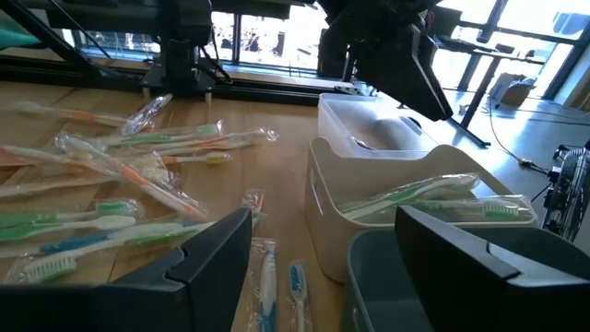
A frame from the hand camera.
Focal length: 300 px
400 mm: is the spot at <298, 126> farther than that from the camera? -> yes
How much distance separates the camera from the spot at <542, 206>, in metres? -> Somewhere near 1.862 m.
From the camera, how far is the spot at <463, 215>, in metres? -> It's roughly 0.287 m from the lens.
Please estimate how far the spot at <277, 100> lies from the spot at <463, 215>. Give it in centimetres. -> Somewhere around 41.3 cm.
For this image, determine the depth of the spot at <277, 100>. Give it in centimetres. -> Roughly 59.8 cm.
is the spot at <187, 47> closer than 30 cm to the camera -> no
